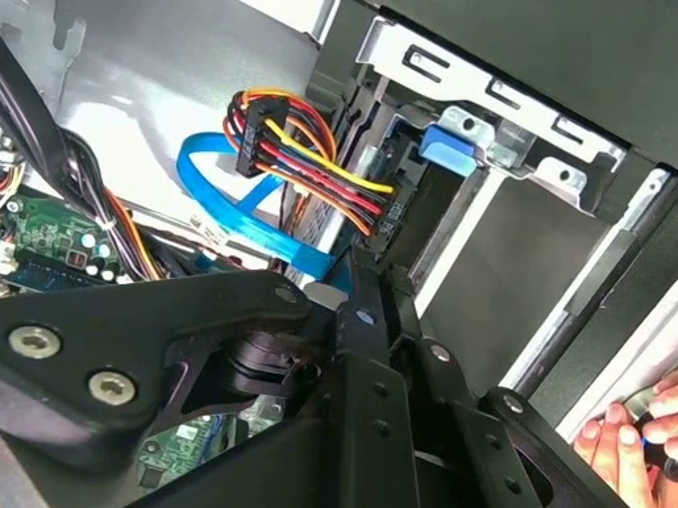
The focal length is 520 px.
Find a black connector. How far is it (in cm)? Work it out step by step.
Position in the image: (266, 108)
Edge pixels: (248, 176), (271, 99)
Size in the image = √((271 − 248)² + (176 − 99)²) = 80 px
Actual size ≈ 2.5 cm
Depth = focal length × actual size ÷ size in the image = 520 × 2.5 ÷ 80 = 16.2 cm
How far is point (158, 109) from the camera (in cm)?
29.0
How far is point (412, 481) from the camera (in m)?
0.077
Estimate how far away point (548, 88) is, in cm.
13.4
